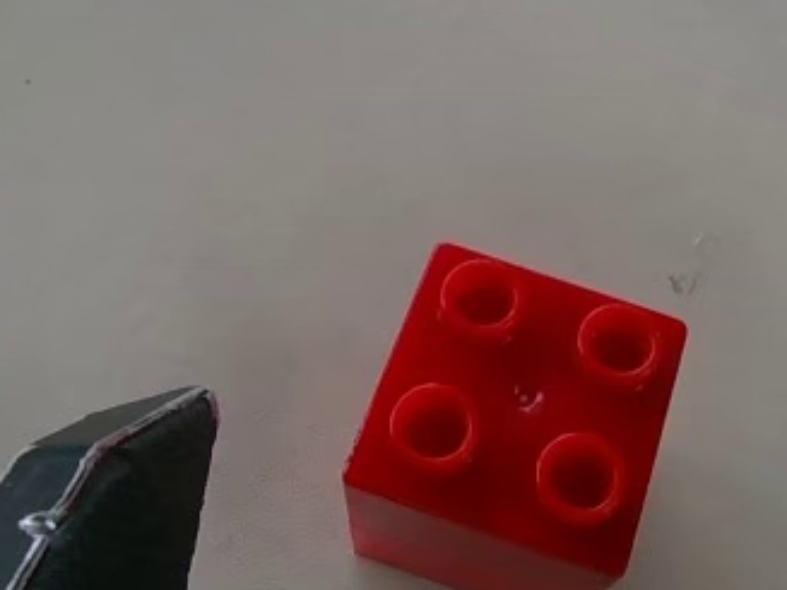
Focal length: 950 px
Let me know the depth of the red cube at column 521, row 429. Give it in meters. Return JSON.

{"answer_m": 0.100}

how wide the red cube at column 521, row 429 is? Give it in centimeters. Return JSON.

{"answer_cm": 3.1}

